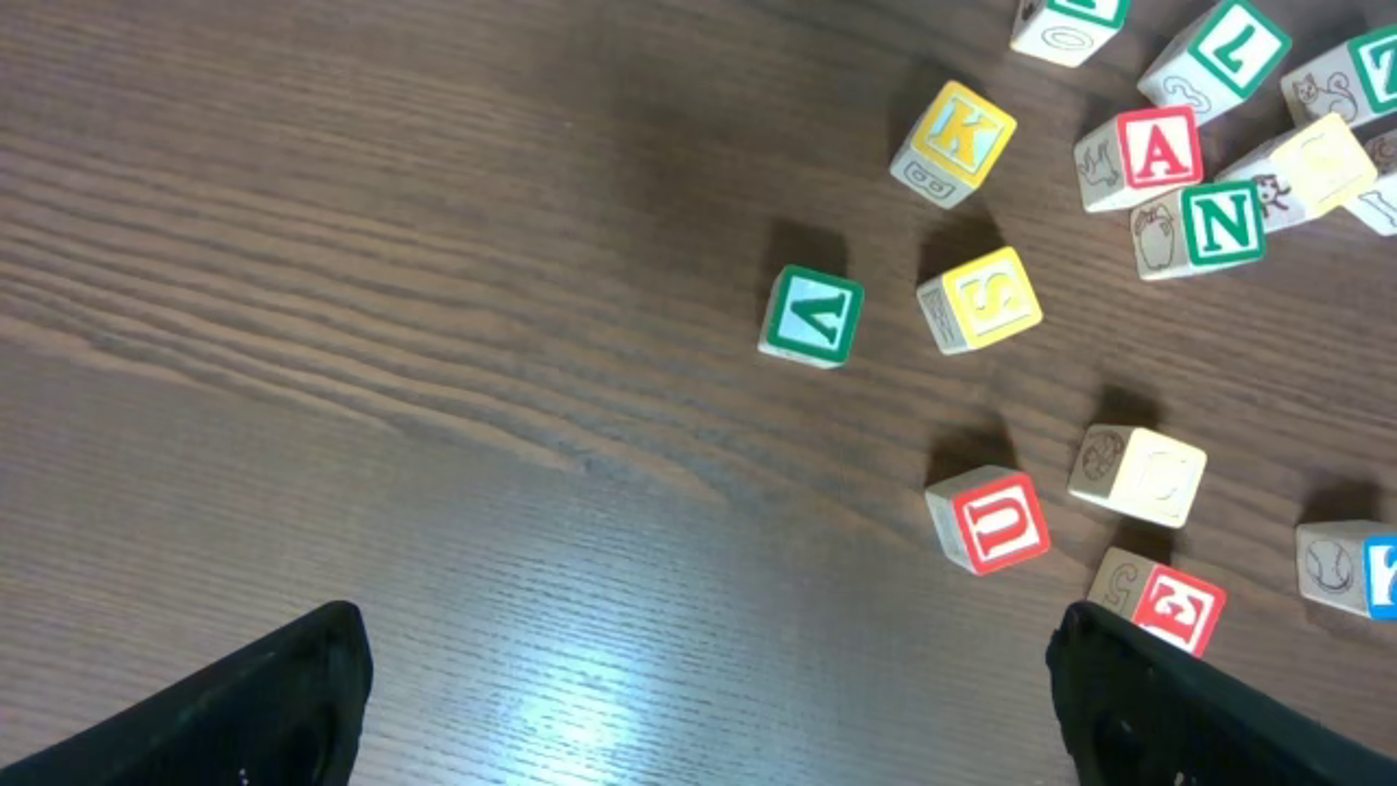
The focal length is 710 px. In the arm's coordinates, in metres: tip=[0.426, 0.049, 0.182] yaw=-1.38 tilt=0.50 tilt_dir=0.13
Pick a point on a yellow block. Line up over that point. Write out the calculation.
Yellow block: at (963, 134)
Spot straight below the gripper: (683, 500)
Offset right in the image ≈ 0.101 m
Offset up in the image ≈ 0.137 m
Image right, in the arm's axes = (cos(yaw), sin(yaw)) = (cos(-1.38), sin(-1.38)) = (0.190, -0.982)
Image up, in the arm's axes = (-sin(yaw), cos(yaw)) = (0.982, 0.190)
Move = offset right * image right + offset up * image up = 0.101 * (0.190, -0.982) + 0.137 * (0.982, 0.190) = (0.154, -0.073) m
Goal = tip + move = (0.426, 0.049) + (0.154, -0.073) = (0.580, -0.024) m
Distance to move = sqrt(0.154^2 + (-0.073)^2) = 0.170 m
Lined up already (within 0.02 m)? 0.170 >= 0.02, so no
